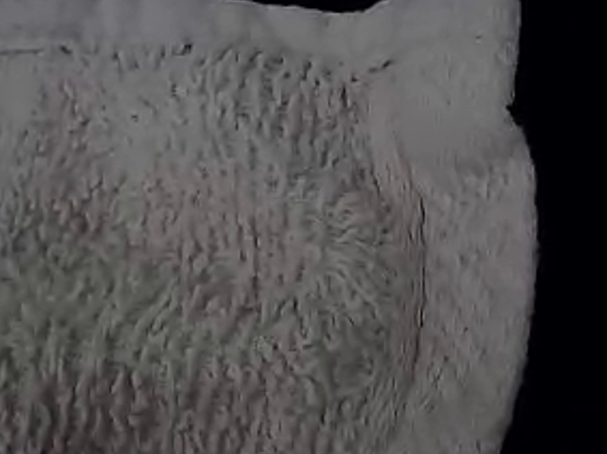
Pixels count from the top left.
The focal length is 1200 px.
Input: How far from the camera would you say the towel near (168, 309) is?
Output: approximately 12.9 cm
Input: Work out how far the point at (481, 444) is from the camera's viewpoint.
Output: approximately 11.8 cm
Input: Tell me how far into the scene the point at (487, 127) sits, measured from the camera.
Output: approximately 12.5 cm
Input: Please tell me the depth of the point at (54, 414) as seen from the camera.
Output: approximately 12.5 cm
